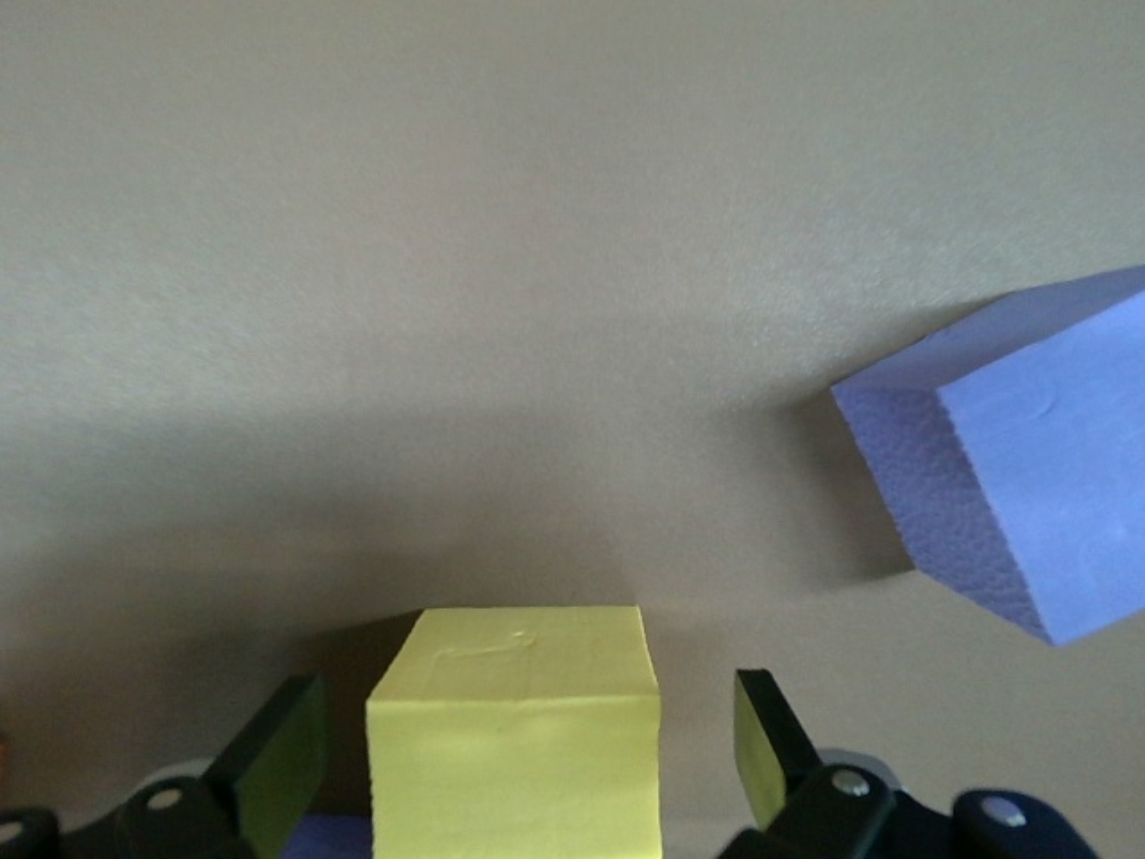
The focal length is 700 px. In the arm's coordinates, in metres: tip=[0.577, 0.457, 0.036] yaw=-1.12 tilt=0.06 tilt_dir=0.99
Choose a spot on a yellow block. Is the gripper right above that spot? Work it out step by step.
Yellow block: pixel (514, 716)
Where the gripper would land: (531, 684)
Error right in the image ≈ -0.001 m
Error up in the image ≈ 0.006 m (as if seen from straight overhead; perspective puts the point's pixel below the landing spot)
Image right, in the arm's axes = (cos(yaw), sin(yaw)) = (cos(-1.12), sin(-1.12)) = (0.436, -0.900)
Image up, in the arm's axes = (-sin(yaw), cos(yaw)) = (0.900, 0.436)
Move = error right × image right + error up × image up = -0.001 × (0.436, -0.900) + 0.006 × (0.900, 0.436) = (0.005, 0.004) m
Target = tip + move = (0.577, 0.457) + (0.005, 0.004) = (0.582, 0.461) m
Distance to move = √(0.005² + 0.004²) = 0.006 m
Lined up (within 0.02 m)? 0.006 < 0.02, so yes
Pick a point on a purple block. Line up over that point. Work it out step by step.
Purple block: pixel (999, 430)
Where the gripper would land: (531, 684)
Error right in the image ≈ 0.096 m
Error up in the image ≈ 0.060 m
Image right, in the arm's axes = (cos(yaw), sin(yaw)) = (cos(-1.12), sin(-1.12)) = (0.436, -0.900)
Image up, in the arm's axes = (-sin(yaw), cos(yaw)) = (0.900, 0.436)
Move = error right × image right + error up × image up = 0.096 × (0.436, -0.900) + 0.060 × (0.900, 0.436) = (0.096, -0.060) m
Target = tip + move = (0.577, 0.457) + (0.096, -0.060) = (0.673, 0.397) m
Distance to move = √(0.096² + (-0.060)²) = 0.113 m
Lined up before the move (within 0.02 m)? 0.113 ≥ 0.02, so no
